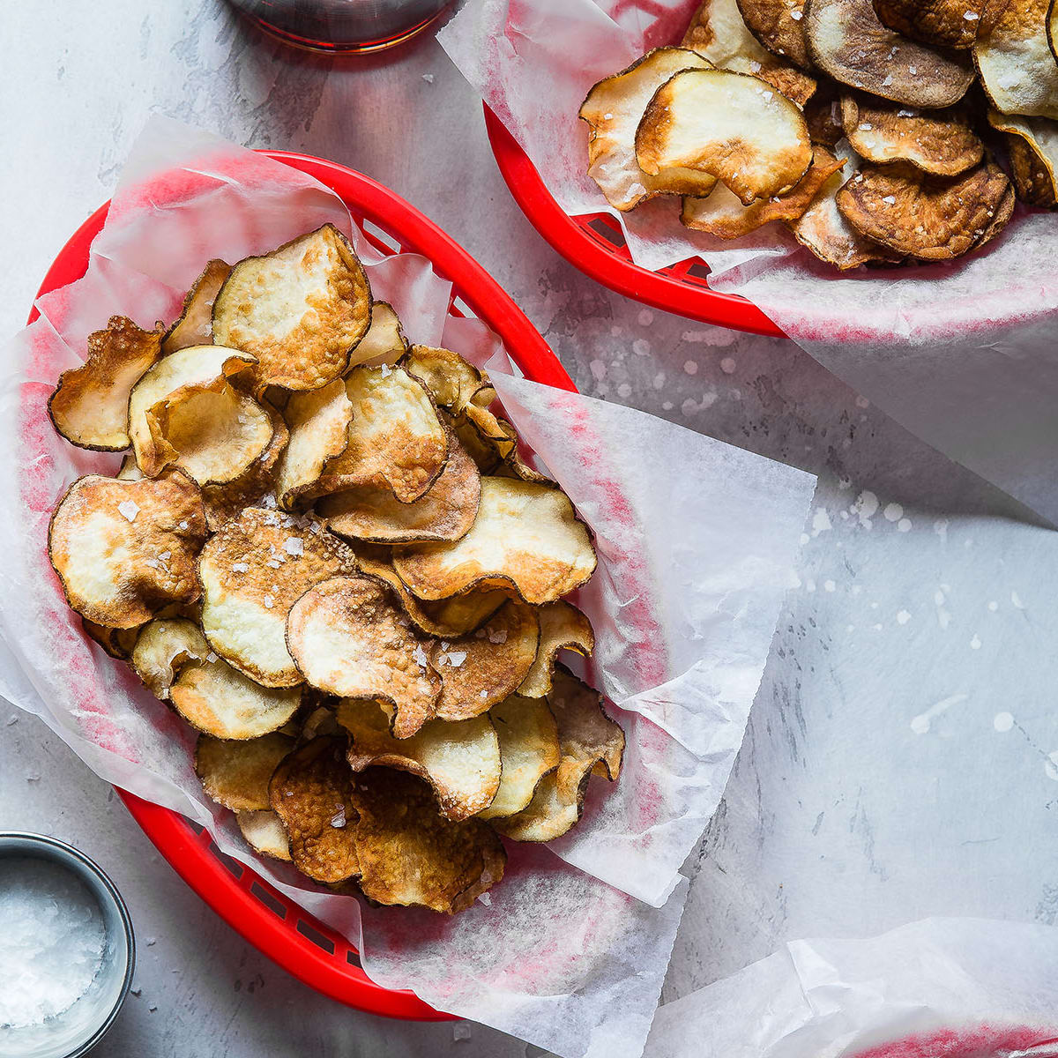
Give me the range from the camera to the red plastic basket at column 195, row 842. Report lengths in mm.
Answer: Approx. 408mm
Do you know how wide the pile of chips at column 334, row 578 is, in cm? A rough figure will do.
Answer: Approx. 11cm
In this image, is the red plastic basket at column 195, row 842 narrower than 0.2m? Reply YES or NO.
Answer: YES
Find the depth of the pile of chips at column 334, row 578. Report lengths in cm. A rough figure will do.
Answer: Approx. 40cm
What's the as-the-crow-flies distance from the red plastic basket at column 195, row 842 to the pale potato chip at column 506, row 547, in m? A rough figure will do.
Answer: Approx. 0.10m
